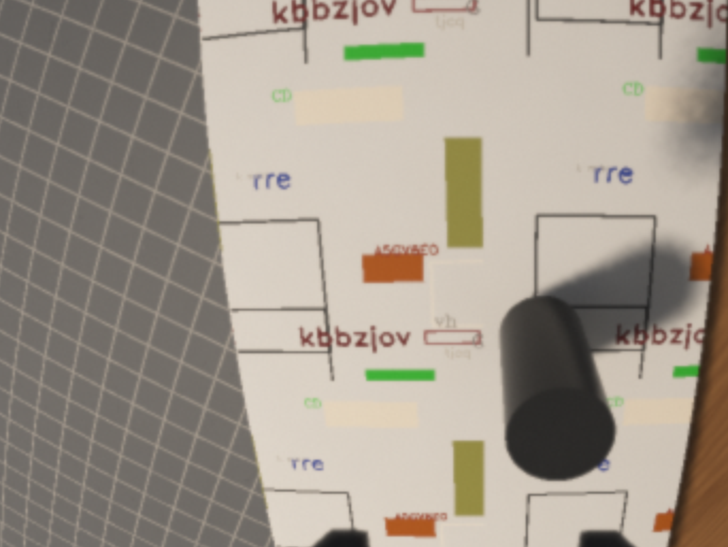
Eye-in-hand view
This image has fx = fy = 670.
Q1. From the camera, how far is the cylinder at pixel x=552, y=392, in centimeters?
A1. 15.7 centimetres

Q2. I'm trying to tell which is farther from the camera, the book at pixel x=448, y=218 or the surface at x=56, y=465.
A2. The surface at x=56, y=465

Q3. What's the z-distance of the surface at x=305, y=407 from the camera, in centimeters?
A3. 24.4 centimetres

